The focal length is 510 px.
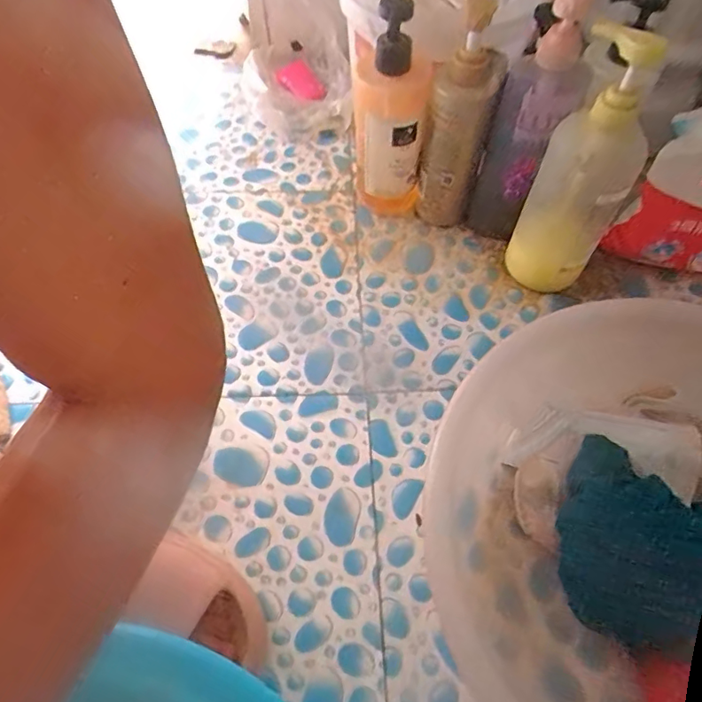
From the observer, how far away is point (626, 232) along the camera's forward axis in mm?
568

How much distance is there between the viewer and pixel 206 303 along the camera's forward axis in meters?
0.20

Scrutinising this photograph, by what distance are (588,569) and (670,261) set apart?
37.2cm

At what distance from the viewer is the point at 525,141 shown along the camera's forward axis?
20.60 inches

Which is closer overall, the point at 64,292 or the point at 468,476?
the point at 64,292

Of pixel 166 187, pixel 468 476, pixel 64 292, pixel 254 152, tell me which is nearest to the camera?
pixel 166 187

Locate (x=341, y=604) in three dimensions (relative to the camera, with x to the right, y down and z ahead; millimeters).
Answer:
(-8, 211, 424)

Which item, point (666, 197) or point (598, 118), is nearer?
point (598, 118)

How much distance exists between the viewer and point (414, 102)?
531 millimetres

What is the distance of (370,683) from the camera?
0.40m

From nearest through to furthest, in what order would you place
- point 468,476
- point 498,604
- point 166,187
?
point 166,187 → point 498,604 → point 468,476

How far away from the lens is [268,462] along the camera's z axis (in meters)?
0.49

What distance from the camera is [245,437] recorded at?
1.644 ft

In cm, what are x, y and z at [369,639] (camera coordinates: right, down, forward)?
(1.5, 23.2, 41.1)

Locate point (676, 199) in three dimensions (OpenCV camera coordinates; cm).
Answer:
(32.7, -15.2, 51.3)

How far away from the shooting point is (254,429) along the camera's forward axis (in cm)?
50.5

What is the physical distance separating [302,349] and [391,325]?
10.3 centimetres

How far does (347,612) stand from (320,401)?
0.19 meters

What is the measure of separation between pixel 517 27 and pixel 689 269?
32.8cm

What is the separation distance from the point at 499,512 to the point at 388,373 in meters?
0.17

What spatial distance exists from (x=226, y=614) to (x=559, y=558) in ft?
0.89

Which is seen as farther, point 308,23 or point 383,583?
point 308,23

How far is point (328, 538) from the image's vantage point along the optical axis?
0.45m
